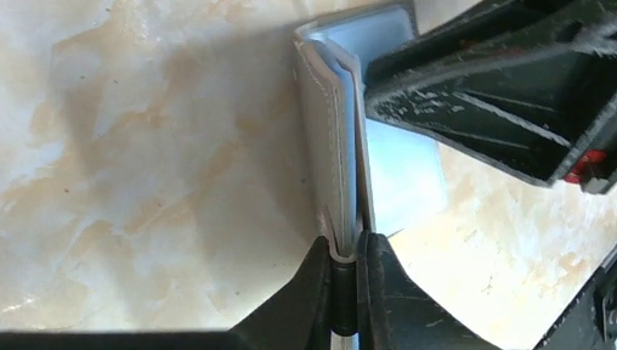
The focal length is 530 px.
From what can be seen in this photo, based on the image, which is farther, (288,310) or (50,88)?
(50,88)

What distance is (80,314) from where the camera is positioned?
0.172 metres

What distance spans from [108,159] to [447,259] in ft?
0.641

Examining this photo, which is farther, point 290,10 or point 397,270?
point 290,10

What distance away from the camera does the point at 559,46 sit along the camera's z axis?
0.160m

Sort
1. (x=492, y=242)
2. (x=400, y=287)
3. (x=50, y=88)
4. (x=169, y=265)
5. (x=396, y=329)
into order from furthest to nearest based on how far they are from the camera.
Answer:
(x=492, y=242) → (x=169, y=265) → (x=50, y=88) → (x=400, y=287) → (x=396, y=329)

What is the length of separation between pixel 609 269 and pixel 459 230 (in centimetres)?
24.8

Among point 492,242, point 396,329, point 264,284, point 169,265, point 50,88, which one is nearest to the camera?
point 396,329

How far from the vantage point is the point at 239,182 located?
200 mm

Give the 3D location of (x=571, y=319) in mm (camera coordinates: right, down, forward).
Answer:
(219, 120, 417)

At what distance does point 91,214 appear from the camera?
169 mm

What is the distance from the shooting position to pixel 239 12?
188mm

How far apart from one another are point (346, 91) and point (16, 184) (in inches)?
3.85

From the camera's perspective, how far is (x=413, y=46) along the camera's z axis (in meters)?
0.203

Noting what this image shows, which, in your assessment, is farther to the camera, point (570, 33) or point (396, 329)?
point (570, 33)

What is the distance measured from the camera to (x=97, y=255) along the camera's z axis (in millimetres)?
172

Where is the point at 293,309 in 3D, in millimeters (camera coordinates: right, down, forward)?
(-2, 24, 94)

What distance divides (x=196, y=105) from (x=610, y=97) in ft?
0.456

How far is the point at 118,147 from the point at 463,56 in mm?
120

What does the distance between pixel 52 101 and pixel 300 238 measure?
0.108 metres

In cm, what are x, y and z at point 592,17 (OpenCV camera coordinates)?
(8.7, -4.8, 15.3)

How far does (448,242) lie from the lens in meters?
0.291

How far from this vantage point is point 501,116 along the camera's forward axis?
192 millimetres
